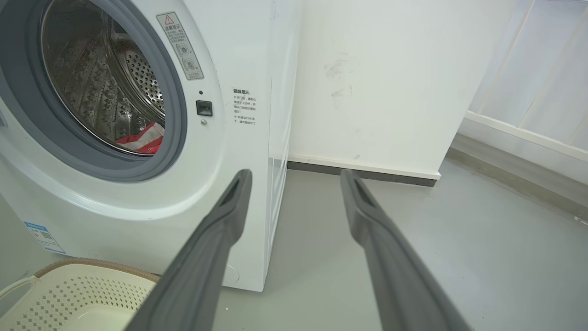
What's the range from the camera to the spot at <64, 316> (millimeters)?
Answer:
471 millimeters
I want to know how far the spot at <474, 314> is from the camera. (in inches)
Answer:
22.6 inches
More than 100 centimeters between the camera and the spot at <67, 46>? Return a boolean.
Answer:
false
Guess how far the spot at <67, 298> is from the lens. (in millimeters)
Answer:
471 millimeters
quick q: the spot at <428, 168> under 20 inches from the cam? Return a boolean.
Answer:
false
